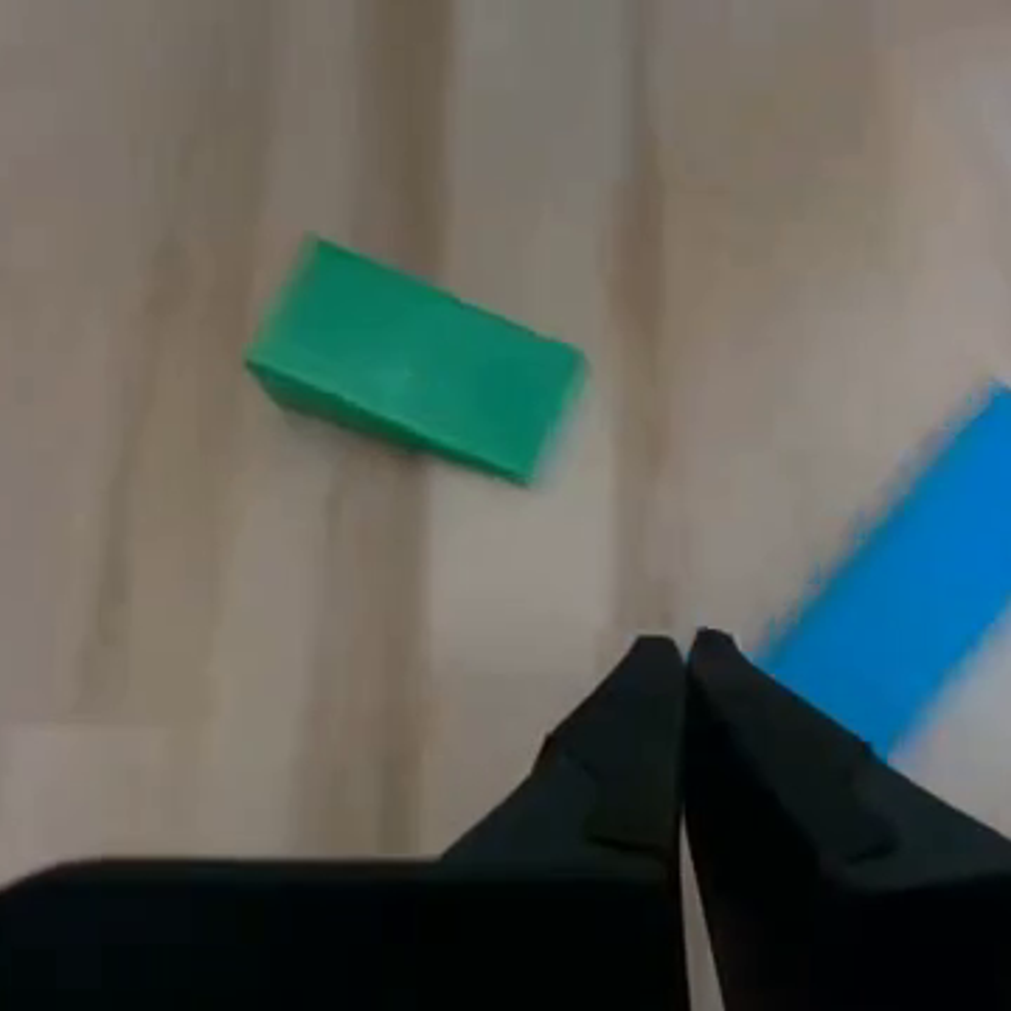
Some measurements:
how big is the green block located at <380, 355> lengthwise
1) 1.6 inches
2) 3.3 inches
3) 2.3 inches
Answer: 3)
Let's figure out how wide the green block located at <380, 355> is.
1) 1.2 inches
2) 1.8 inches
Answer: 1)
Quick one: depth of the green block located at <380, 355>?
1) 31.5 inches
2) 6.9 inches
3) 3.2 inches
4) 14.7 inches
Answer: 2)
